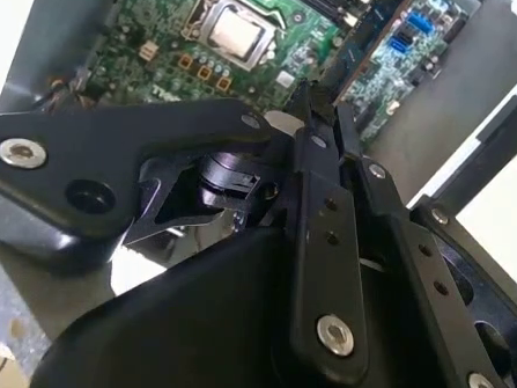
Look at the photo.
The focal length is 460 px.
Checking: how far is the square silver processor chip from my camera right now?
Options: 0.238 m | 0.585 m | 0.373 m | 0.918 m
0.373 m
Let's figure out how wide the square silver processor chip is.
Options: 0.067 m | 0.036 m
0.067 m
